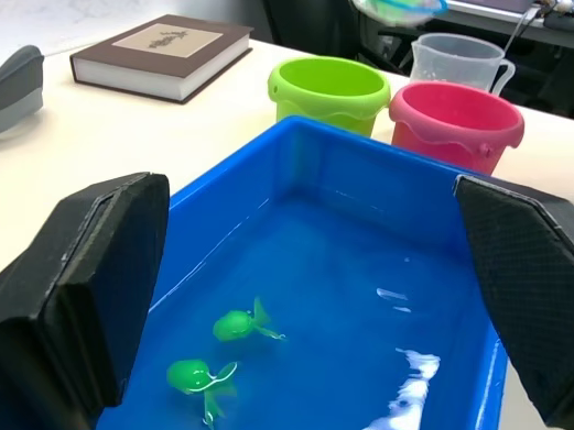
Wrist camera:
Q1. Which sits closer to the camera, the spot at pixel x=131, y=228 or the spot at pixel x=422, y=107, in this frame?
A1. The spot at pixel x=131, y=228

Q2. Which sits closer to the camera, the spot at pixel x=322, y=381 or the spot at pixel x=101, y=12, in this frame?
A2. The spot at pixel x=322, y=381

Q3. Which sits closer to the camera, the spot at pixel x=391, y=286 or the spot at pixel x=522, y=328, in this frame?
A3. The spot at pixel x=522, y=328

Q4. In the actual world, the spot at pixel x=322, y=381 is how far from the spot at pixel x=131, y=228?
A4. About 20 centimetres

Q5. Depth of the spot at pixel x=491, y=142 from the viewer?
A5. About 34 centimetres

